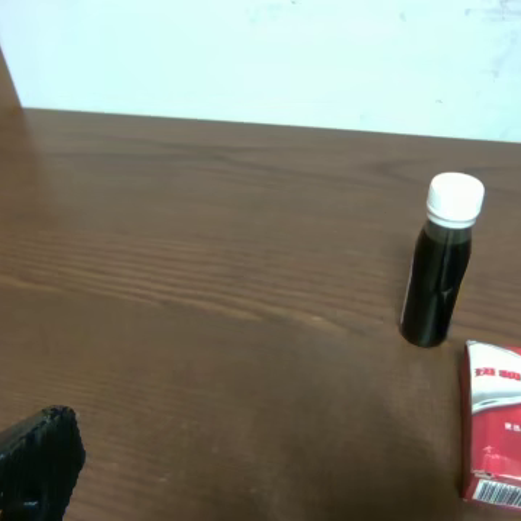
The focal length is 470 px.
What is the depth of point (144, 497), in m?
0.239
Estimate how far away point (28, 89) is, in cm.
66.3
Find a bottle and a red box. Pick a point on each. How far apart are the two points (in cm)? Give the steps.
Bottle: pixel (456, 189), depth ≈ 25.3 cm
Red box: pixel (514, 376), depth ≈ 25.7 cm
Offset in the image plane ≈ 10.7 cm
Depth offset = 25.7 − 25.3 = 0.4 cm
Total distance = √(offset in the image plane² + depth offset²) = √(10.7² + 0.4²) = 10.7 cm
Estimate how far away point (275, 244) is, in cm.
40.8
